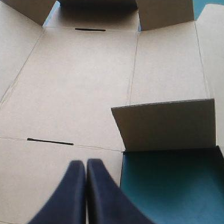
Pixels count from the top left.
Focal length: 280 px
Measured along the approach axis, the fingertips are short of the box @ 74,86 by 0.30 meters.
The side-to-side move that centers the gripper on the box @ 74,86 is 0.01 meters left.
